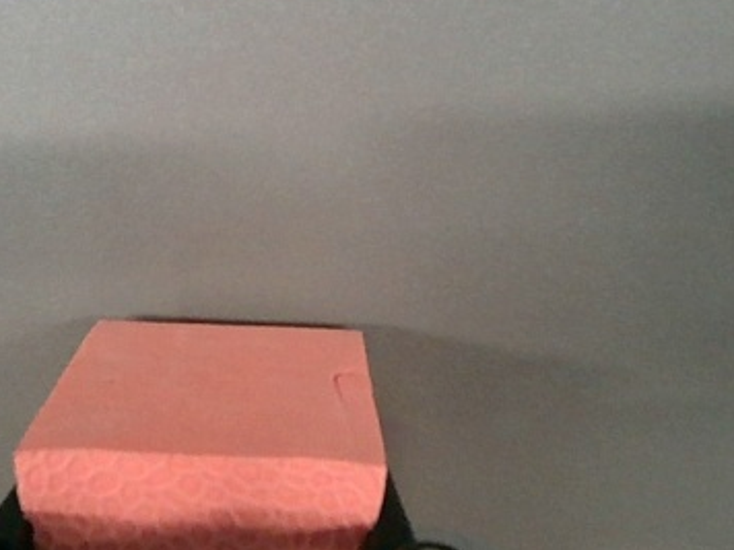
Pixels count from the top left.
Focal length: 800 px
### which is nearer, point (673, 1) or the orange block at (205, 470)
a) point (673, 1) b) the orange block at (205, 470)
b

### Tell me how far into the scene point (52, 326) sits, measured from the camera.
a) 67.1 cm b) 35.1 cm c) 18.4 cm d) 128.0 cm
c

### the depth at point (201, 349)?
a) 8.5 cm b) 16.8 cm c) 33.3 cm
b

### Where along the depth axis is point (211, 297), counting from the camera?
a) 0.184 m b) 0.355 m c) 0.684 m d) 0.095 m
a

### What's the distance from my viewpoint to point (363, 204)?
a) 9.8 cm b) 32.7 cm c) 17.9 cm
c

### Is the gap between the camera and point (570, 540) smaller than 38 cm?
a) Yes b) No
a

